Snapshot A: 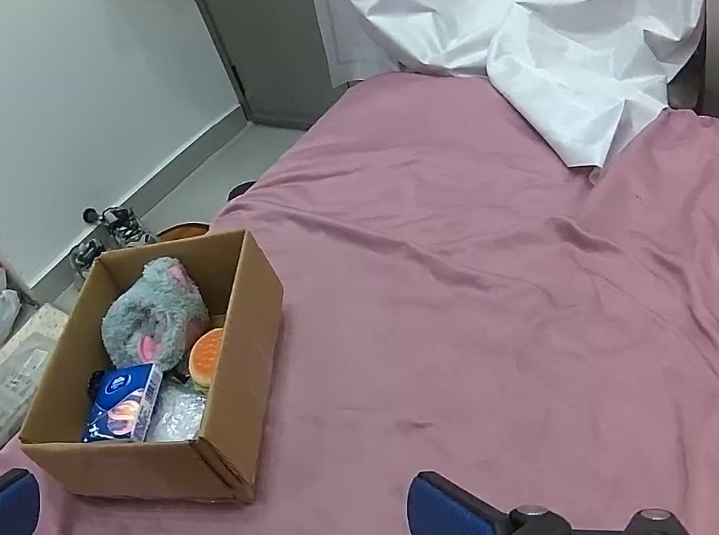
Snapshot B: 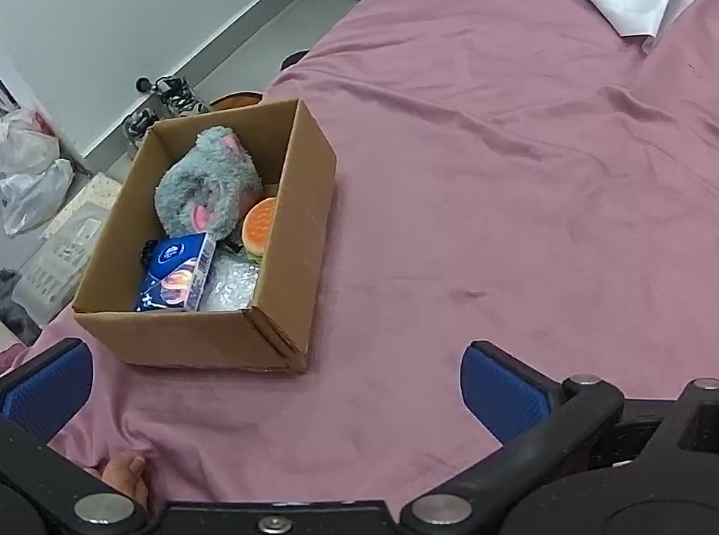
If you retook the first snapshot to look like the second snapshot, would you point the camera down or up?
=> down
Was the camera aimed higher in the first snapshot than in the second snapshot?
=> yes
